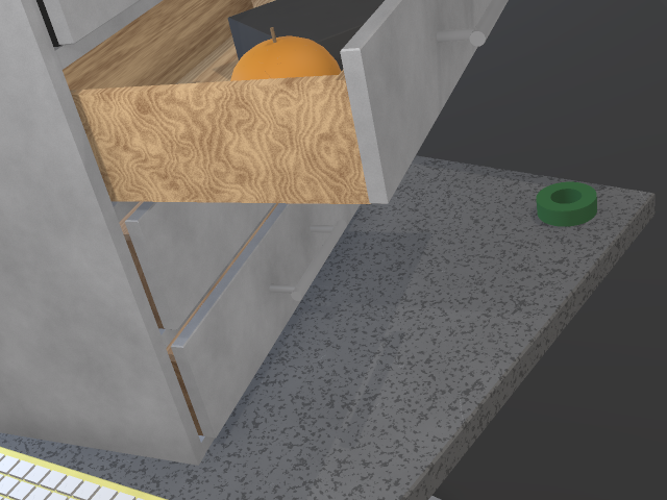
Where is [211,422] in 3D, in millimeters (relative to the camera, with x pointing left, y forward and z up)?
(102, 711, -143)

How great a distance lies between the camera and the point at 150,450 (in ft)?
2.393

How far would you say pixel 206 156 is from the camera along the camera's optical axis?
21.88 inches

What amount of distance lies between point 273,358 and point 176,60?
0.961ft

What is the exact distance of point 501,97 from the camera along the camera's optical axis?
1057mm

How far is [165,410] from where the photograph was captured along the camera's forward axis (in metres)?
0.690

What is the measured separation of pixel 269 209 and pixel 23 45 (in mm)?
333

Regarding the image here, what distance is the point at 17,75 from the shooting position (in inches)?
21.43

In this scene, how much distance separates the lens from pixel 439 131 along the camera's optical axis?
1.147 m

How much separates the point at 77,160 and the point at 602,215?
575 mm

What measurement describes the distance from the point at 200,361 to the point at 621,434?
767 mm

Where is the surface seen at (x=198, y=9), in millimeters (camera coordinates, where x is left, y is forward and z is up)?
(129, 819, 230)

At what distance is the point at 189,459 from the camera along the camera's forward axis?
0.717 m

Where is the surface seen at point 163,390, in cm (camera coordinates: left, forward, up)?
(13.5, 67.6, -11.1)

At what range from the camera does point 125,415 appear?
71.3cm

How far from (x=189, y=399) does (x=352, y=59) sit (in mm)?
347

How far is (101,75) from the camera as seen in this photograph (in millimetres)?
688
